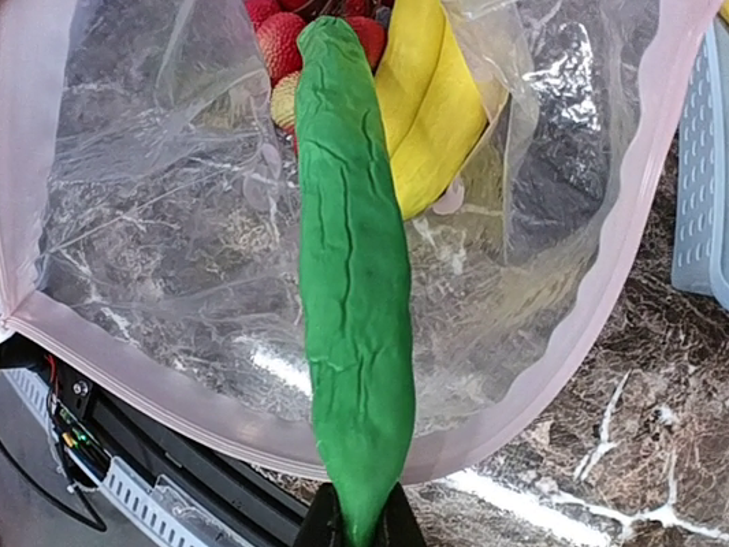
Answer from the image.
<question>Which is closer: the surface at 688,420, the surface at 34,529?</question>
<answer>The surface at 688,420</answer>
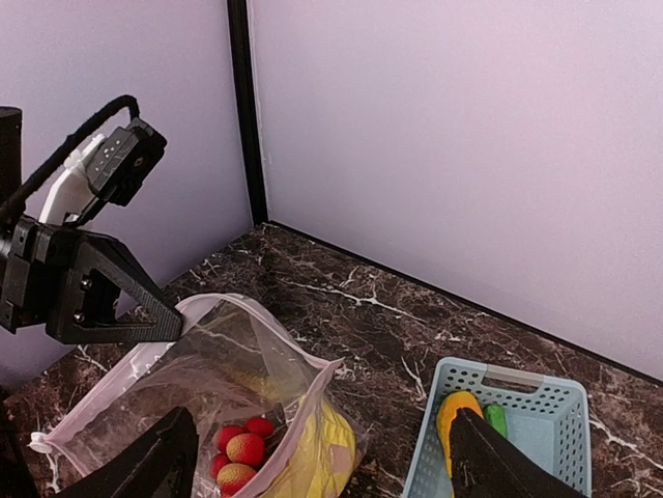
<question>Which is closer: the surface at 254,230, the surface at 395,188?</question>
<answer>The surface at 395,188</answer>
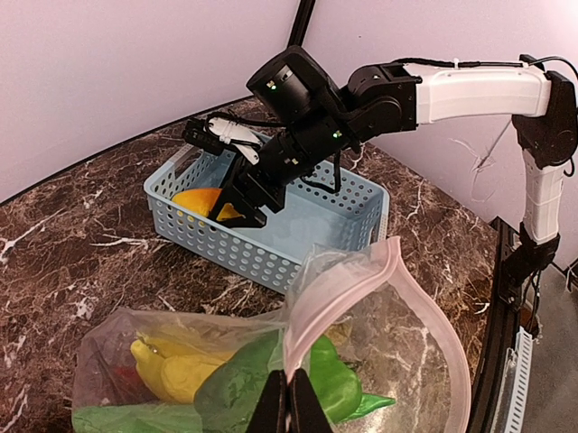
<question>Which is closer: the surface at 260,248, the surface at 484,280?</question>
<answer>The surface at 260,248</answer>
